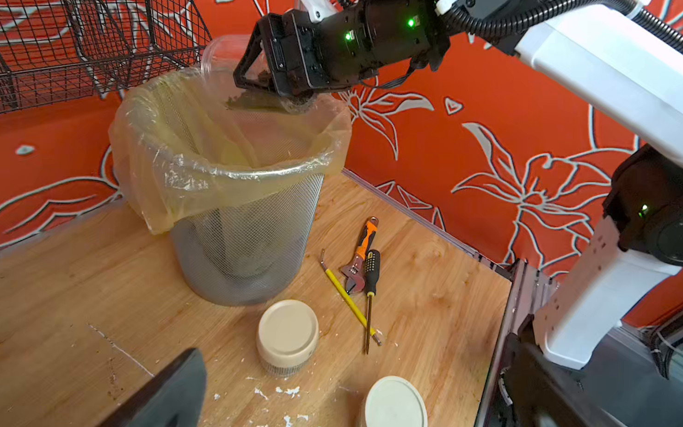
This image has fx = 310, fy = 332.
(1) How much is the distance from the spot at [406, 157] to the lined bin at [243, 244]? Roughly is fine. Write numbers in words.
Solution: fifty-two centimetres
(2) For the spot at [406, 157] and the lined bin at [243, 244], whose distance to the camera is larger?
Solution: the spot at [406, 157]
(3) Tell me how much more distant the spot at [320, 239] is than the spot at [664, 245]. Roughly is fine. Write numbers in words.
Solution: thirty-nine centimetres
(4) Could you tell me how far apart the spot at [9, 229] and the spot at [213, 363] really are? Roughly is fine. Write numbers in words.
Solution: thirty-nine centimetres
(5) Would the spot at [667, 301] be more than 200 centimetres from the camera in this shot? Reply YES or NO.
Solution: NO
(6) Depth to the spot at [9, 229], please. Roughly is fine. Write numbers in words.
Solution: fifty-two centimetres
